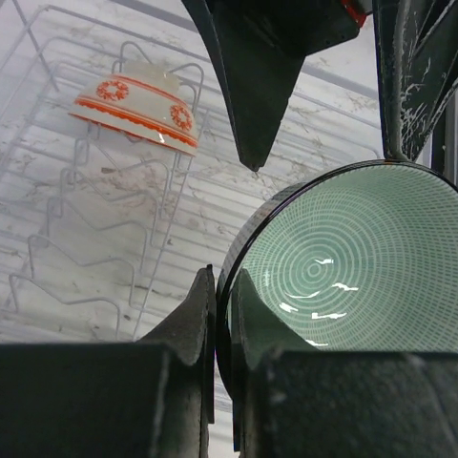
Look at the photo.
Exceeds 0.2 m in width: the bowl @ (135,102)? Answer: No
Estimate how far the bowl @ (135,102) lies from the dish rack @ (68,229) in the physical scene. No need to be exact. Use a full sentence. Answer: The Euclidean distance from the dish rack @ (68,229) to the bowl @ (135,102) measures 0.16 m.
How far into the scene is the bowl @ (135,102), counting from the camera? No need to be exact. Use a full sentence. Answer: Relative to the camera, the bowl @ (135,102) sits at a depth of 0.28 m.
